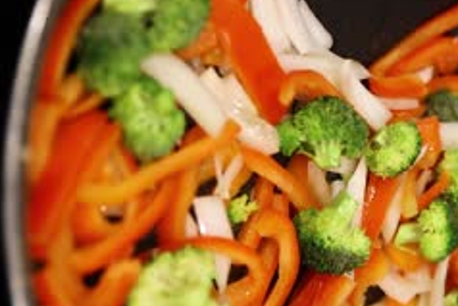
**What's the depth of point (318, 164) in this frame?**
Its depth is about 69.4 cm.

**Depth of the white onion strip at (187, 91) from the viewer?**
Approximately 63.1 cm.

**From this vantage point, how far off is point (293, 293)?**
Looks like 70.5 cm.

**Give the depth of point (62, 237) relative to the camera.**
59.2 cm.

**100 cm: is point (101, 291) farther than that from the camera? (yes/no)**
no

